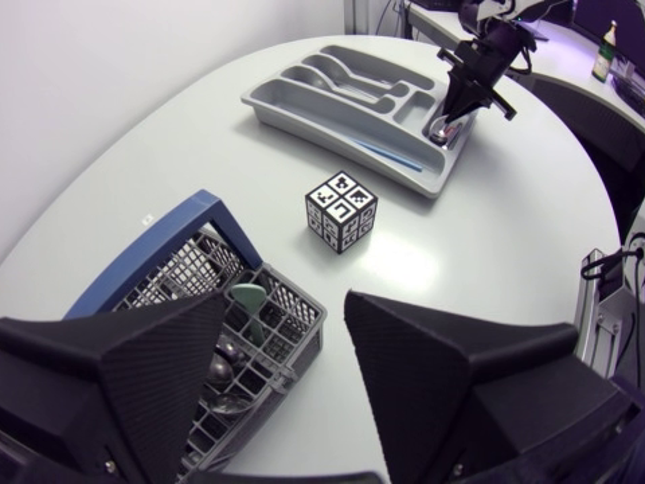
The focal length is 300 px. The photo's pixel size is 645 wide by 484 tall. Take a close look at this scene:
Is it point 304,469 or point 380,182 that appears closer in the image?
point 304,469

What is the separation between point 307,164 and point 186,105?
0.342 meters

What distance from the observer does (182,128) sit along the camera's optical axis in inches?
20.55

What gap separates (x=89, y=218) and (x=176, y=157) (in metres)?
0.194

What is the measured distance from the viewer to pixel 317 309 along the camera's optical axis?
0.214 metres

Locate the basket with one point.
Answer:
(183,291)

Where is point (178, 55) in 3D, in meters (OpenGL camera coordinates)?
(-0.330, 0.438, -0.560)

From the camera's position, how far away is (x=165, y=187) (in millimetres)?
440

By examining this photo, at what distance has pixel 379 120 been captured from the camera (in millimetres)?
439

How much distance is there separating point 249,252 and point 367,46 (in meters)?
0.729

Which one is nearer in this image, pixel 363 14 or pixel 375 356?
pixel 375 356

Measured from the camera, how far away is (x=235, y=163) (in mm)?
460

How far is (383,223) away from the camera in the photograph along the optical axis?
394 millimetres

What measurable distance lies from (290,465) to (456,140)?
500mm

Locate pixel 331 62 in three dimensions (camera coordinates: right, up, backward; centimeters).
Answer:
(2.7, 36.4, -54.7)

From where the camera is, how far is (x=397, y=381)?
2.83 inches

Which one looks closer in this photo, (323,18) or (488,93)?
(488,93)

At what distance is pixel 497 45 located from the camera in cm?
31.9
